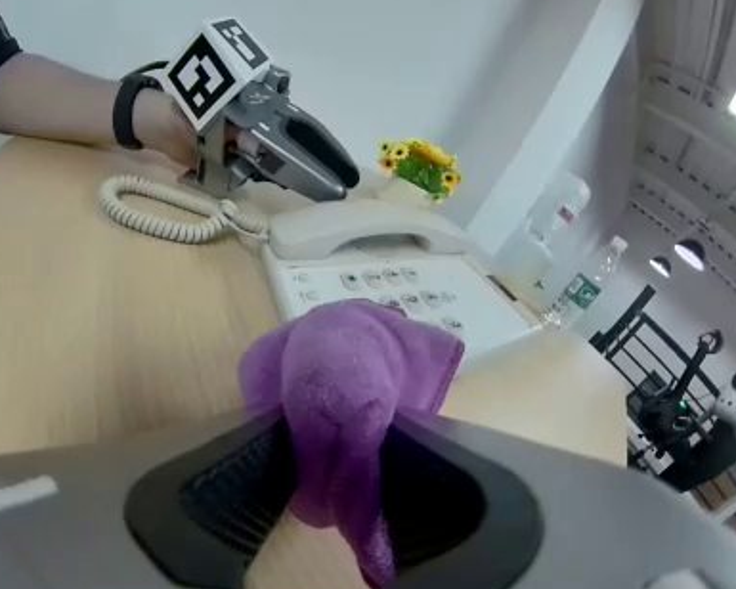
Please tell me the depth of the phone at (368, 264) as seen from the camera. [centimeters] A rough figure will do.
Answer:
23 centimeters
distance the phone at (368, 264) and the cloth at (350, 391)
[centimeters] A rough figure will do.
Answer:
15 centimeters
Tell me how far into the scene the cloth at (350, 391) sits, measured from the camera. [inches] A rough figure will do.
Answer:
4 inches
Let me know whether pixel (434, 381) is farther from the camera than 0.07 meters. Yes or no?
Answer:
yes
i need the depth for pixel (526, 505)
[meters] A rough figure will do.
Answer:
0.05 meters
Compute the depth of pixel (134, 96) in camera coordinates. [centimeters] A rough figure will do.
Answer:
19 centimeters
